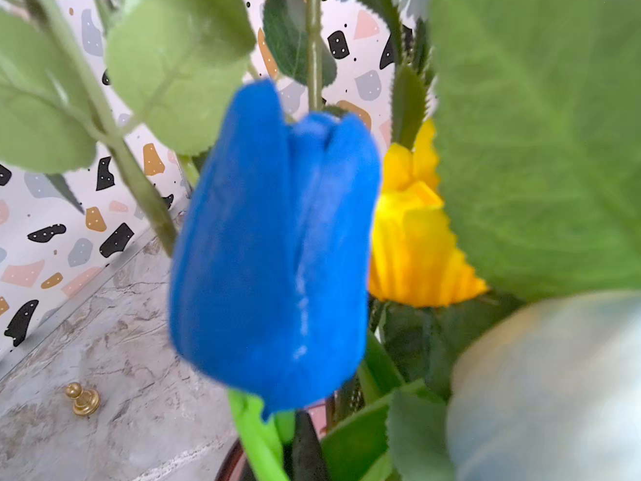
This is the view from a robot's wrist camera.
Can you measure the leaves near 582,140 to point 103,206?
521mm
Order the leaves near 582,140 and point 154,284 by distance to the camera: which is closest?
the leaves near 582,140
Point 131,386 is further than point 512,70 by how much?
281mm
